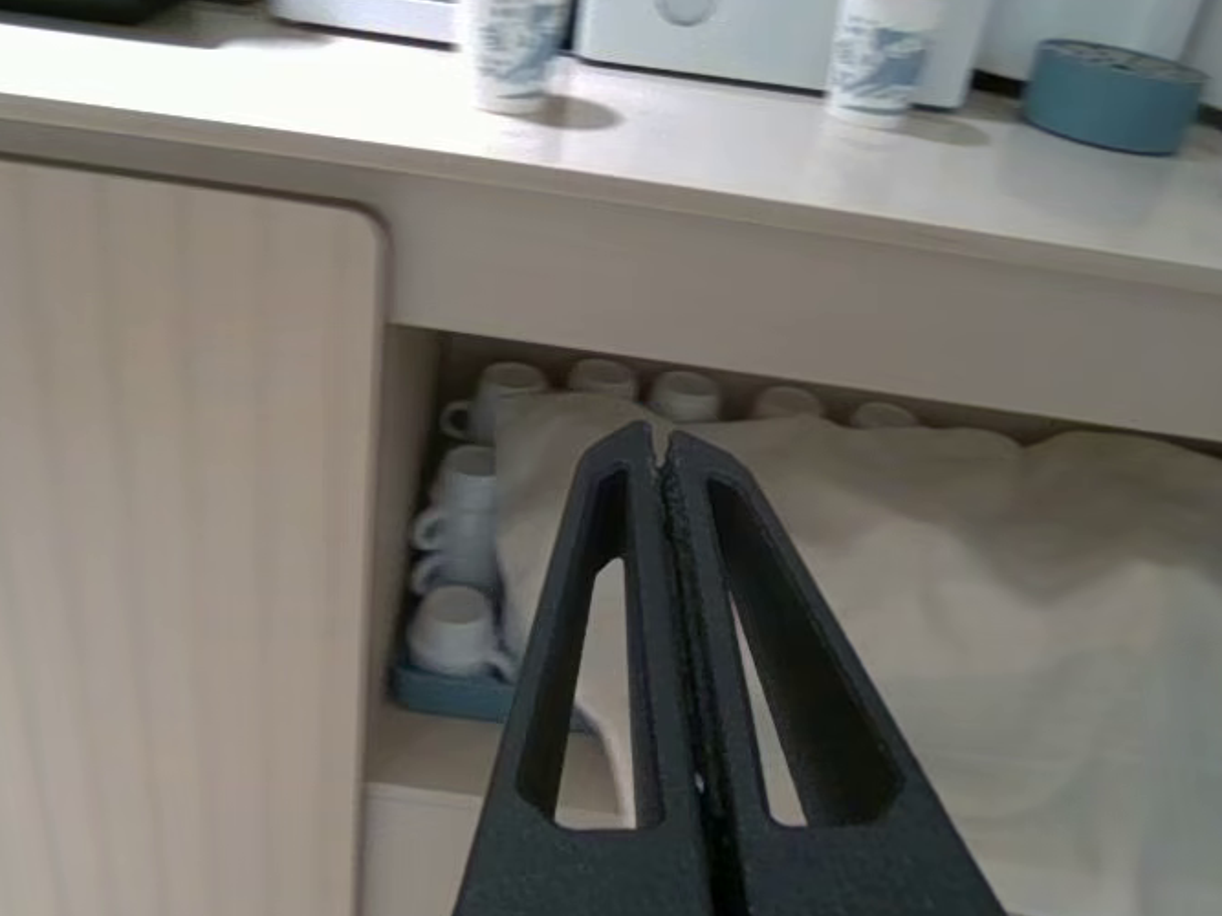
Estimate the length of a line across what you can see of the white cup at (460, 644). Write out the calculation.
Real size ≈ 7.2 cm
Opposite edges: (459, 677), (462, 587)
Apparent size = √((462 − 459)² + (677 − 587)²) = 90 px
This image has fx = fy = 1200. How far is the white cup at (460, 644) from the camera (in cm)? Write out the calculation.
Depth = focal length × real size ÷ apparent size = 1200 × 7.2 ÷ 90 = 96.0 cm
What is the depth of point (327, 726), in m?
0.859
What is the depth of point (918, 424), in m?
1.059
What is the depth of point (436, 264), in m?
0.672
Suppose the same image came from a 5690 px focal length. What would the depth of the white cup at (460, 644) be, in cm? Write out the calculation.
Depth = focal length × real size ÷ apparent size = 5690 × 7.2 ÷ 90 = 455.2 cm
